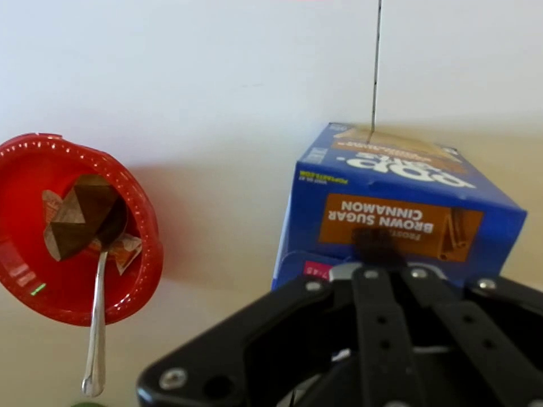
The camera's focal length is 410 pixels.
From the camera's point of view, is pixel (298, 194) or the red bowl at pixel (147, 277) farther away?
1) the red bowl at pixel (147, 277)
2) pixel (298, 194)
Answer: 1
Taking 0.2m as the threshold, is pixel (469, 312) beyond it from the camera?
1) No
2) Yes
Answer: 1
